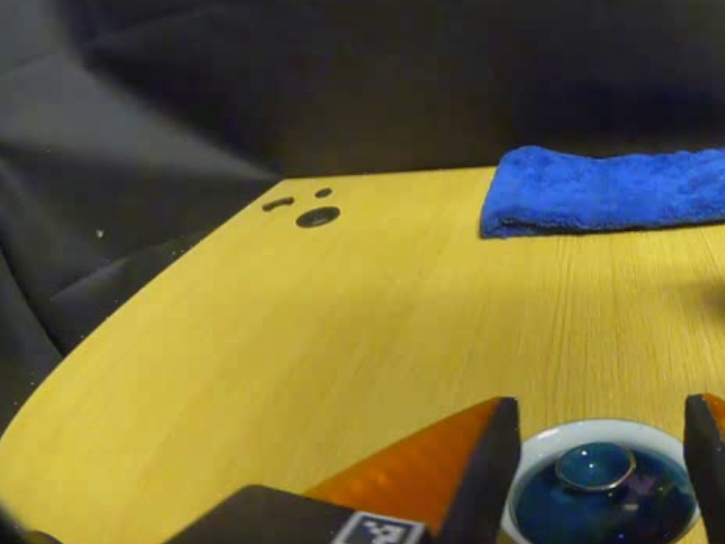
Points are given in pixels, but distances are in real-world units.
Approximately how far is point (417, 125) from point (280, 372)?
400 millimetres

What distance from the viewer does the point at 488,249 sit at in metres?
0.47

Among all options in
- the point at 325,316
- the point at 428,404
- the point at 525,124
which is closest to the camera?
the point at 428,404

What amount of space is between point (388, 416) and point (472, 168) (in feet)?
1.44

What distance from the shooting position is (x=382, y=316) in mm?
416

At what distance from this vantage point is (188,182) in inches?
31.25

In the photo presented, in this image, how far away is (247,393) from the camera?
1.200 feet

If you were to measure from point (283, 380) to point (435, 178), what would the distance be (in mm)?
410

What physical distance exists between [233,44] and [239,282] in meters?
0.35

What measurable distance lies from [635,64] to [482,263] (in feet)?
1.00

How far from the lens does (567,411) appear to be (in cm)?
26.5

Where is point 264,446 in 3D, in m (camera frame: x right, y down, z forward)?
(-0.076, 0.127, 0.312)

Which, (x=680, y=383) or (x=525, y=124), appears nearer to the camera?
(x=680, y=383)

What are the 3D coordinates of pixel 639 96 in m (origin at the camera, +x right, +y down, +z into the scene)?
(0.304, -0.226, 0.476)

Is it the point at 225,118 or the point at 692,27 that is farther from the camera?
the point at 225,118

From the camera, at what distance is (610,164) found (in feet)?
1.74

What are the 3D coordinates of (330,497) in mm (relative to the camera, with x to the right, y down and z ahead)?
(-13, 56, 103)

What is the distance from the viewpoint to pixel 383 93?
600 mm

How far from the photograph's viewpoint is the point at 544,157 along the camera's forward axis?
0.58 metres

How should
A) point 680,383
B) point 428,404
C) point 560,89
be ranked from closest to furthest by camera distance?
1. point 680,383
2. point 428,404
3. point 560,89

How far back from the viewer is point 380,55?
560mm

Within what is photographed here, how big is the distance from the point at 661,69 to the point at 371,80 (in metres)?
0.35

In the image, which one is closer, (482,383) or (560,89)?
(482,383)
